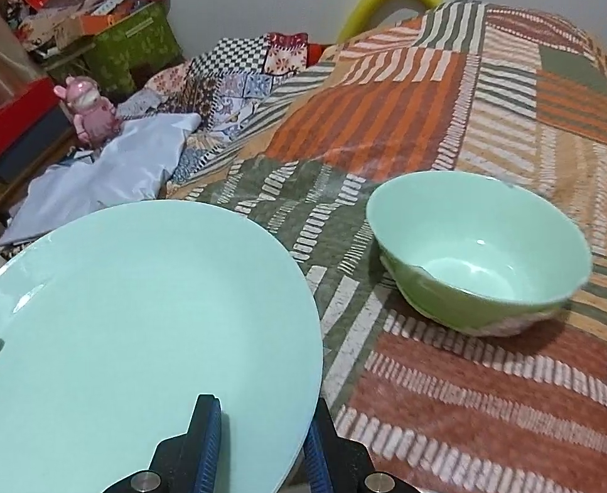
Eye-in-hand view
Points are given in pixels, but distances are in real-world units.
The estimated distance from the spot at 305,140 to the spot at 361,249 is 6.3 inches.
The actual distance between the spot at 398,78 and the spot at 329,456 is close to 18.0 inches.
Seen from the camera, the spot at 567,397 lies at a depth of 6.6 inches.
Of the spot at 322,303 and the spot at 329,456, the shallower in depth is the spot at 329,456.
Looking through the camera, the spot at 26,74 is about 48.3 inches away.
The 3D distance between the spot at 26,74 and the spot at 322,303 comes to 67.7 inches.
The spot at 361,249 is at a depth of 10.8 inches.
The scene depth at the spot at 398,78 is 17.4 inches.
